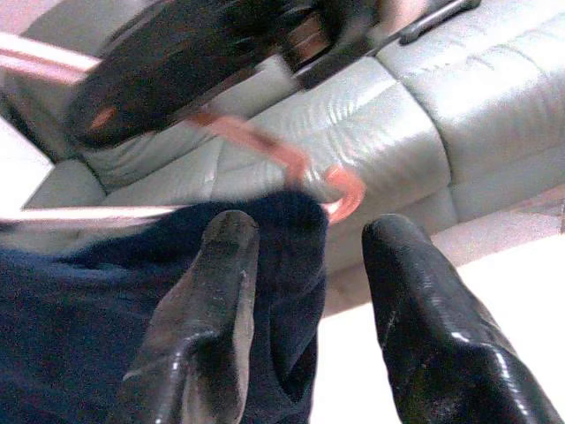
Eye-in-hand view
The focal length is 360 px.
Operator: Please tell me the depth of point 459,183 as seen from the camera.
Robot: Roughly 0.79m.
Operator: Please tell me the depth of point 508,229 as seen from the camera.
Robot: Roughly 0.92m.
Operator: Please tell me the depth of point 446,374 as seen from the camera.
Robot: Roughly 0.06m.
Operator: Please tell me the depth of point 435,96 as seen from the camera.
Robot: Roughly 0.76m.
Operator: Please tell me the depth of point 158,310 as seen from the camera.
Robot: Roughly 0.06m.
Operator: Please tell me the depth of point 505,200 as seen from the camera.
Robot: Roughly 0.86m.
